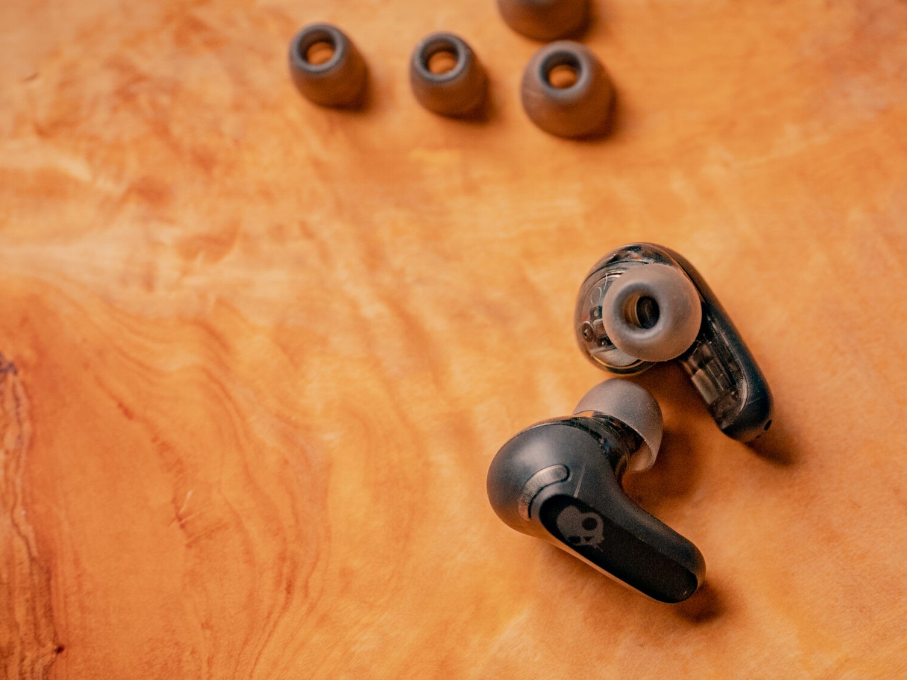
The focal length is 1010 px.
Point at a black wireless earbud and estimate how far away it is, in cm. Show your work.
Location: (592, 492)
Edge pixels: (541, 421), (680, 600)
Apparent span = sqrt((680 - 541)^2 + (600 - 421)^2) = 227 px
Physical span ≈ 2.9 cm
Depth = focal length * physical span / apparent span = 1010 * 2.9 / 227 = 12.9 cm
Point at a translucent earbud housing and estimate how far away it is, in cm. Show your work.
Location: (698, 353)
Edge pixels: (591, 268), (771, 417)
Apparent span = sqrt((771 - 591)^2 + (417 - 268)^2) = 234 px
Physical span ≈ 3.2 cm
Depth = focal length * physical span / apparent span = 1010 * 3.2 / 234 = 13.8 cm
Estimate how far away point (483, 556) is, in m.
0.143
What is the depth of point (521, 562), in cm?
14.3
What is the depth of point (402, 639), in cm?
14.2
